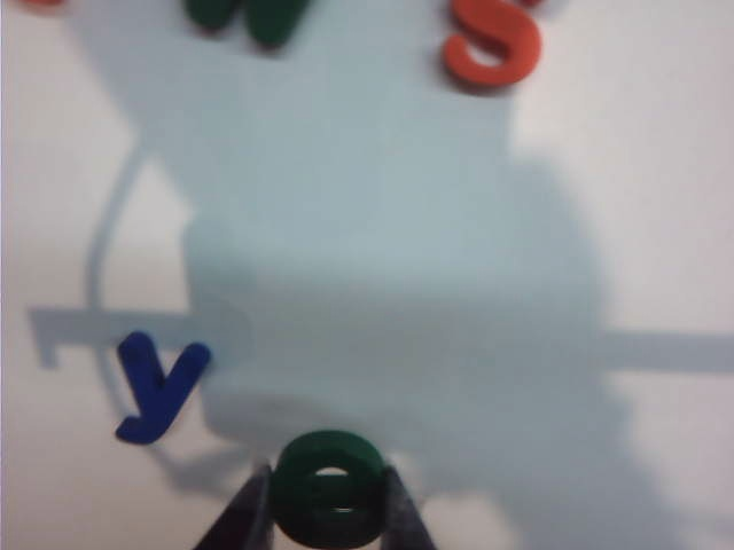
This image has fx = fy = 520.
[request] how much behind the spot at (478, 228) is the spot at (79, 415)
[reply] 2.7 centimeters
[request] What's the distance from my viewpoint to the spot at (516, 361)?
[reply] 13.4 centimeters
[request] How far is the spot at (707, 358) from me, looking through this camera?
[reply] 13.0 centimeters
